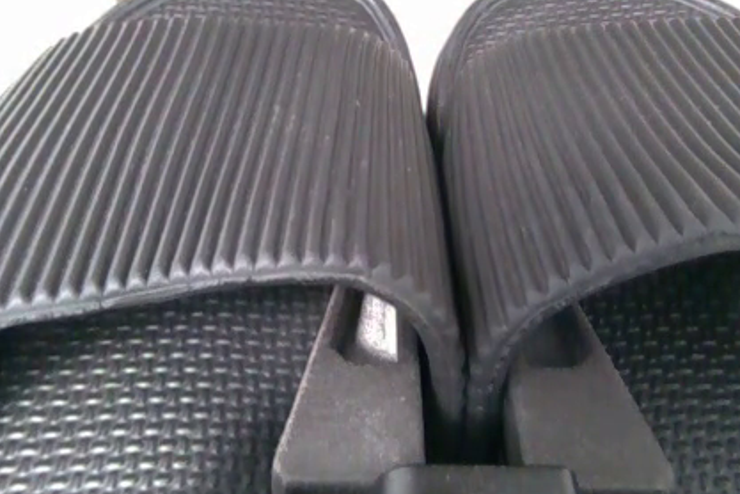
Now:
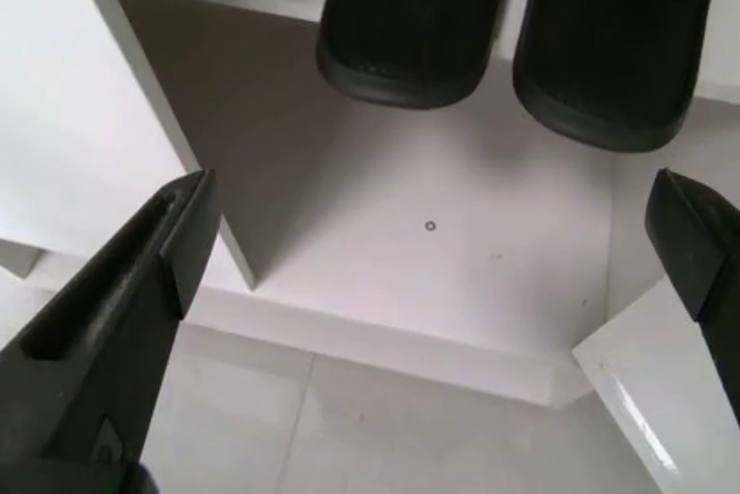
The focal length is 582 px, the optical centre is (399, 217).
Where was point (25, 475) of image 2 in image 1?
on the gripper
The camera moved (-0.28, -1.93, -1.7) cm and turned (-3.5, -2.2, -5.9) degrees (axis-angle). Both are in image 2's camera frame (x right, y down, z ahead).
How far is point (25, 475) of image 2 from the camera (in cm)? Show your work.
Same point in image 1: it moves with the camera, so can't triangulate
Depth: about 5.8 cm
